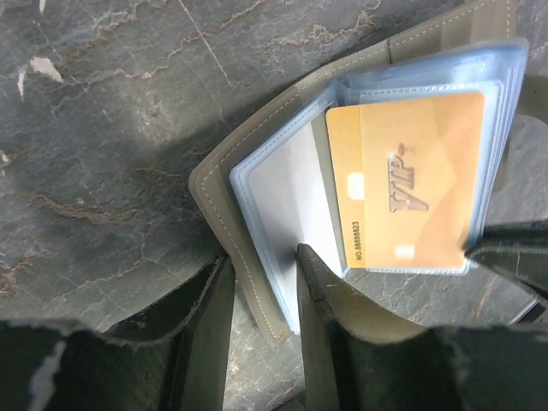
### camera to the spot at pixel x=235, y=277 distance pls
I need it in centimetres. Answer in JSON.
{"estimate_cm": 15.5}

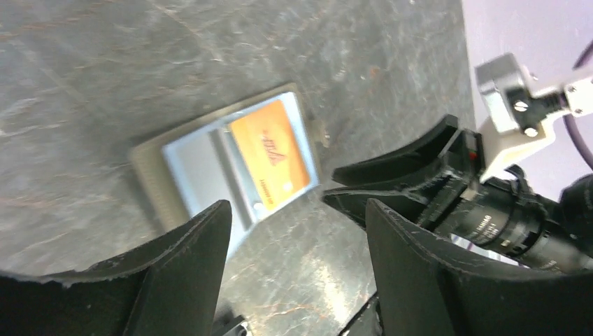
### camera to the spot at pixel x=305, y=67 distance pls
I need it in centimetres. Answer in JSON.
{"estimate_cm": 29.3}

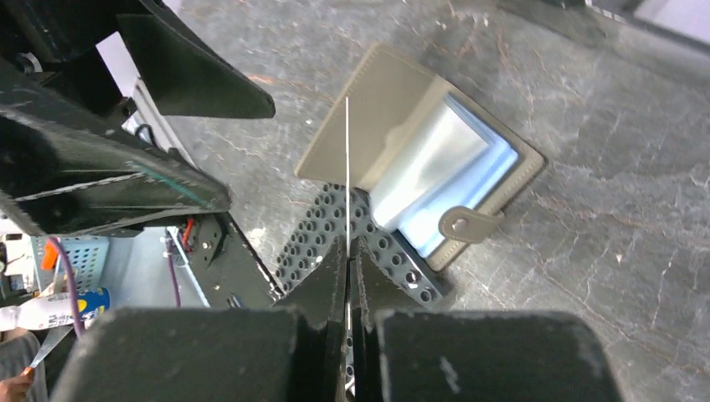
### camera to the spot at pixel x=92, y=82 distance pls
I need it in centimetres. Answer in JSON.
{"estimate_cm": 19.0}

